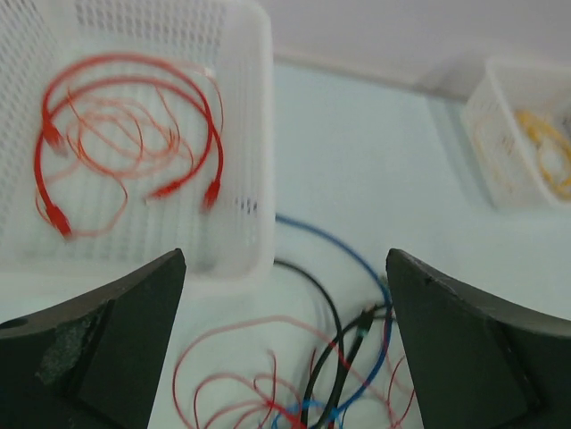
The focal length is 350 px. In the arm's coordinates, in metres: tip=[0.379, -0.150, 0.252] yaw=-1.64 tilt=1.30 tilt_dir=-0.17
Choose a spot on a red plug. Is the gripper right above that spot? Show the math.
Red plug: pixel (56, 216)
Going straight down, the gripper lands at: (209, 321)
Error right in the image ≈ -0.155 m
Error up in the image ≈ 0.090 m
Image right, in the arm's axes = (cos(yaw), sin(yaw)) = (cos(-1.64), sin(-1.64)) = (-0.069, -0.998)
Image up, in the arm's axes = (-sin(yaw), cos(yaw)) = (0.998, -0.069)
Move = error right × image right + error up × image up = -0.155 × (-0.069, -0.998) + 0.090 × (0.998, -0.069) = (0.101, 0.148) m
New position = tip + move = (0.379, -0.150) + (0.101, 0.148) = (0.480, -0.002) m
Distance to move = √(0.101² + 0.148²) = 0.179 m
Lined up (within 0.02 m)? 0.179 ≥ 0.02, so no
